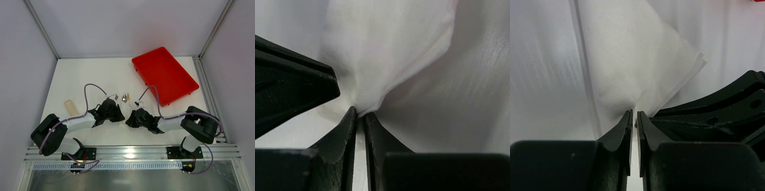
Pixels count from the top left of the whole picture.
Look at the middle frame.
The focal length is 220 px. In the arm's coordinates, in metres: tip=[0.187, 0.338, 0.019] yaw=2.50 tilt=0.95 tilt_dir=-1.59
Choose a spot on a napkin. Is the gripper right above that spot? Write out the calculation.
Napkin: pixel (392, 24)
Where the gripper would land: (360, 114)
Offset right in the image ≈ 0.025 m
Offset up in the image ≈ 0.056 m
Image right, in the arm's axes = (cos(yaw), sin(yaw)) = (cos(2.50), sin(2.50)) = (-0.801, 0.598)
Image up, in the arm's axes = (-sin(yaw), cos(yaw)) = (-0.598, -0.801)
Move = offset right × image right + offset up × image up = 0.025 × (-0.801, 0.598) + 0.056 × (-0.598, -0.801) = (-0.054, -0.030) m
New position = tip + move = (0.187, 0.338) + (-0.054, -0.030) = (0.133, 0.308) m
Distance to move = √((-0.054)² + (-0.030)²) = 0.062 m
Lined up (within 0.02 m)? 0.062 ≥ 0.02, so no
